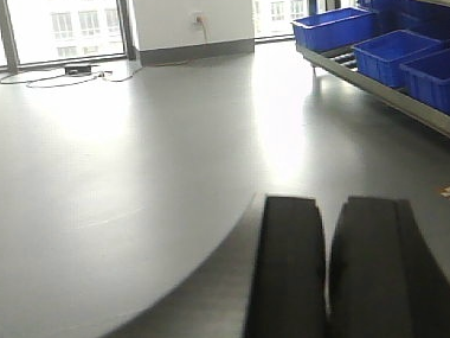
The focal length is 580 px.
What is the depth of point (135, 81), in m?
3.81
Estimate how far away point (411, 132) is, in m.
2.74
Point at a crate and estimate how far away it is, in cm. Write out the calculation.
Pixel: (371, 63)
Edge pixels: (359, 72), (442, 44)
Apparent span = √((442 - 359)² + (72 - 44)²) = 88 px
Actual span ≈ 43.0 cm
Depth = focal length × actual span / apparent span = 580 × 43.0 / 88 = 283.4 cm
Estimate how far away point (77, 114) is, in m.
3.20
